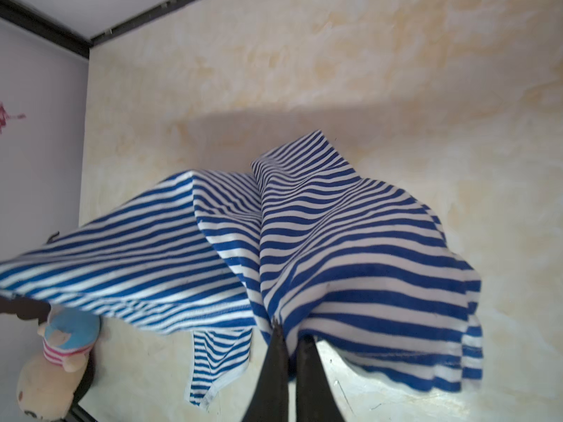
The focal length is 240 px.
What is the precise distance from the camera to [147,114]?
425mm

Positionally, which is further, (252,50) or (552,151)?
(252,50)

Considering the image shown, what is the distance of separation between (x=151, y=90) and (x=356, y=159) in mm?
385

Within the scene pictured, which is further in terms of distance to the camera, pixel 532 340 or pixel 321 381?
pixel 532 340

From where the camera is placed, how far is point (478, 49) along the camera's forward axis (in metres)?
0.197

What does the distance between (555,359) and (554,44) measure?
23.2 cm

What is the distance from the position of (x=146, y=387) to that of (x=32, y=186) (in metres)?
0.451

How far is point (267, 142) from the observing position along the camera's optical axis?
0.994 ft

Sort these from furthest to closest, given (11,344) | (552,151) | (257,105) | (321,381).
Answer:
(11,344), (257,105), (552,151), (321,381)

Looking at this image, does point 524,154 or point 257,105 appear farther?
point 257,105

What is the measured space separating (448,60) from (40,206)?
29.69 inches

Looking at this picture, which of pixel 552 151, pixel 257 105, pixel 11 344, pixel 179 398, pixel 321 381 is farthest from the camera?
pixel 11 344

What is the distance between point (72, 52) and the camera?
549 mm

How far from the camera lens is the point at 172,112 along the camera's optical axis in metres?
0.393

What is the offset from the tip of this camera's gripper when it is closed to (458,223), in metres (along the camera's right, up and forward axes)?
(0.155, 0.037, 0.109)

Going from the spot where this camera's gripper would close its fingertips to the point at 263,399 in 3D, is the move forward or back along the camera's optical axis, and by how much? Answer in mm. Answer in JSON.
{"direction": "back", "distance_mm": 34}

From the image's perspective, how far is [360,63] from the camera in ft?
0.809

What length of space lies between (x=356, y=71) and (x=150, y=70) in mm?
373

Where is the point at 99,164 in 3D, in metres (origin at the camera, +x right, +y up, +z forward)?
(-0.371, 0.091, 0.499)

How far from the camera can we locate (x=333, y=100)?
261 mm

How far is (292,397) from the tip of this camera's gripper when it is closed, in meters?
0.176

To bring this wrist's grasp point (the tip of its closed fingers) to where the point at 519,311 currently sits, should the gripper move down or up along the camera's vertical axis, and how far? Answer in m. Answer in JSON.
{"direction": "down", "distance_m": 0.030}

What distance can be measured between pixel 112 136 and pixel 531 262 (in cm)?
63.6

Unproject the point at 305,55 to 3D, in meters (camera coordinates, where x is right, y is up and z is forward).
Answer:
(0.029, 0.177, 0.278)

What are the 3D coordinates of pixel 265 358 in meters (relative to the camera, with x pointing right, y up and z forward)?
(-0.005, -0.043, 0.076)

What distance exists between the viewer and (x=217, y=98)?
34.5cm

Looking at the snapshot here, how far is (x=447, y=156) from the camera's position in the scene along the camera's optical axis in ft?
0.685
